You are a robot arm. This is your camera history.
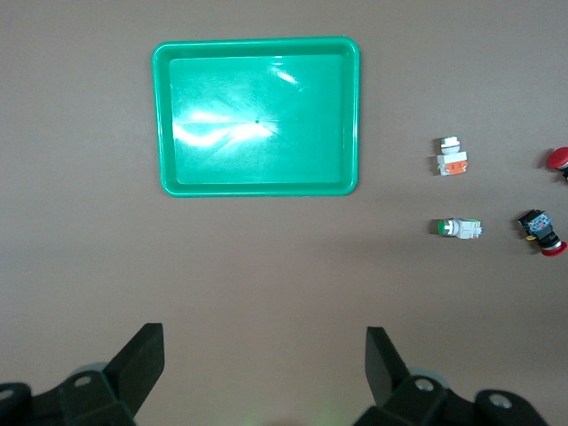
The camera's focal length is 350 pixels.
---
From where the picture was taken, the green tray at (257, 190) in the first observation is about 59.3cm away.
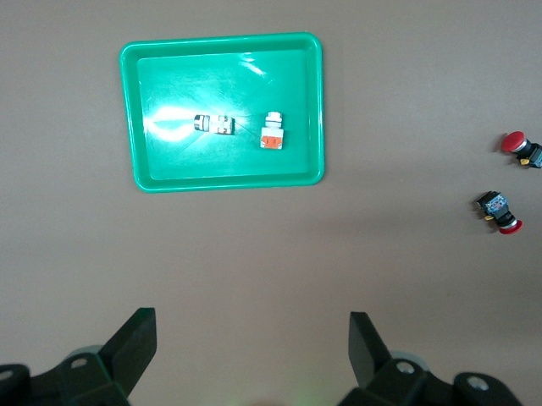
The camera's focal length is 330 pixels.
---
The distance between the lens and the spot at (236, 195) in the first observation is 59.5cm.
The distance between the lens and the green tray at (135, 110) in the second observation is 57.0cm.
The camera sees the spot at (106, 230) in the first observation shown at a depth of 63.4cm.
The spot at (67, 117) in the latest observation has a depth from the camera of 57.9cm.
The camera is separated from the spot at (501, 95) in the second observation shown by 57.5cm.
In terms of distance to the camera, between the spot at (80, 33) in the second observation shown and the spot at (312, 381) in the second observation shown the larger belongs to the spot at (312, 381) in the second observation shown.
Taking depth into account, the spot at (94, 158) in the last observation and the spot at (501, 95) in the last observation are 73.8cm apart.
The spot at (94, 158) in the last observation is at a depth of 59.3cm.
